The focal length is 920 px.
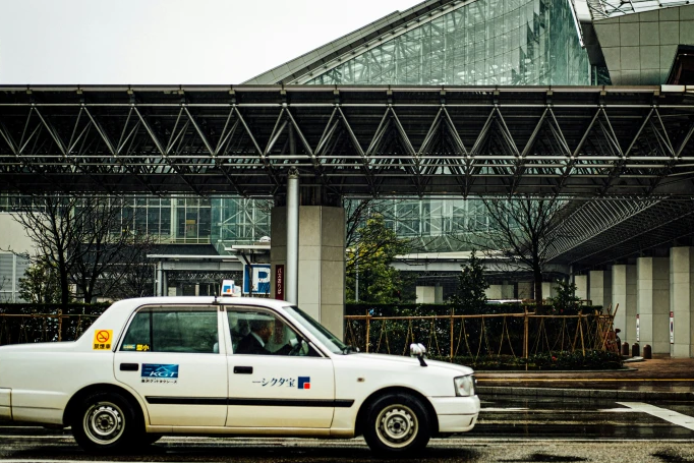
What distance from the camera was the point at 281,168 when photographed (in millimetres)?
24222

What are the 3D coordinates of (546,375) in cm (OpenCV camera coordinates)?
(548, 396, 2531)

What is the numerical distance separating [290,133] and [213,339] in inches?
537

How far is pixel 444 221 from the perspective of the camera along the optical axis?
3042 inches

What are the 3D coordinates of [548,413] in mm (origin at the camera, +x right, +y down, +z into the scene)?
(3423, 3087, 15645)

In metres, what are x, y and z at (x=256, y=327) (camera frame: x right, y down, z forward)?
(-0.98, 1.04, 10.01)

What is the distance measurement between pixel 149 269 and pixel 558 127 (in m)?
47.1

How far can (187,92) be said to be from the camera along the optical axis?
874 inches

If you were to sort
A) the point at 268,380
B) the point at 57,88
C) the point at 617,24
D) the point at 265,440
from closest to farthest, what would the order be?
the point at 268,380 → the point at 265,440 → the point at 57,88 → the point at 617,24

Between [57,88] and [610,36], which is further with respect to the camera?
[610,36]

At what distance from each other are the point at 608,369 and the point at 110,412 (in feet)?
68.6

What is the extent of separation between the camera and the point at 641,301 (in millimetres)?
46135

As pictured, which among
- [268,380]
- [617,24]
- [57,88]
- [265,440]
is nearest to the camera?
[268,380]

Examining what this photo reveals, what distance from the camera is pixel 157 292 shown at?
71731 millimetres

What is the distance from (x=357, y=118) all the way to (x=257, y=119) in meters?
2.58

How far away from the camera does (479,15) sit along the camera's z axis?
73193 millimetres

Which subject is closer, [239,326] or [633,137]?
[239,326]

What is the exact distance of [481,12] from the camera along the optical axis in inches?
2879

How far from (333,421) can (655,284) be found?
1556 inches

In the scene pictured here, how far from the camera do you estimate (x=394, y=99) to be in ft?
73.1

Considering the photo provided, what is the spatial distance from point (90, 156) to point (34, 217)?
18309mm

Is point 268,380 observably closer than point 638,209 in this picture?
Yes

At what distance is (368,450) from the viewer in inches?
411
